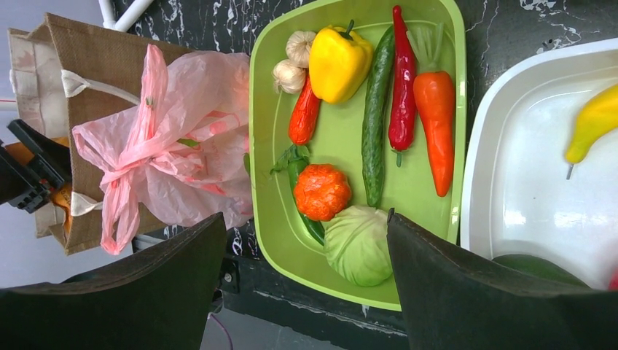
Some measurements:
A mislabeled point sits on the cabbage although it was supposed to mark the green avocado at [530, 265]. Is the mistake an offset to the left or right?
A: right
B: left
B: left
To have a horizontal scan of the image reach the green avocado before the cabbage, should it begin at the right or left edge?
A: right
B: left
A: right
